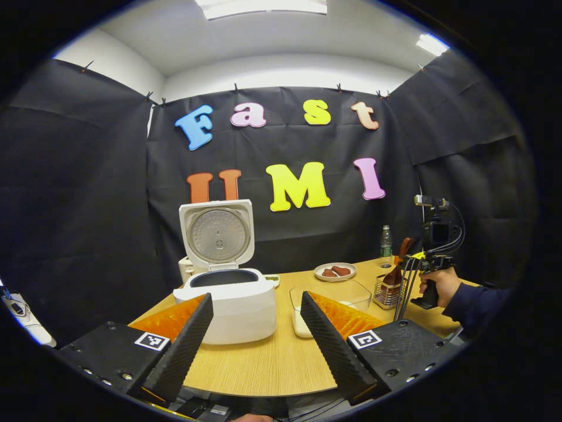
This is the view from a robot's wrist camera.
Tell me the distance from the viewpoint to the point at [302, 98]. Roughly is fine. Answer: 1060 millimeters
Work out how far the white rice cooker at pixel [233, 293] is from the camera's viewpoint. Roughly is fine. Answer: 314 millimeters
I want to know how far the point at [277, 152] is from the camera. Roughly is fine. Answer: 1015 millimeters
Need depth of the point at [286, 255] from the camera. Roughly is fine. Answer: 982 millimeters
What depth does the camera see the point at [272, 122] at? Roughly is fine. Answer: 1027 millimeters
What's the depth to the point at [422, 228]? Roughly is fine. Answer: 894 millimeters
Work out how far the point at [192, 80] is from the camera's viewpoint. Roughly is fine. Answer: 1039 millimeters
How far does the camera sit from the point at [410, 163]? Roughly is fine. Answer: 942 millimeters
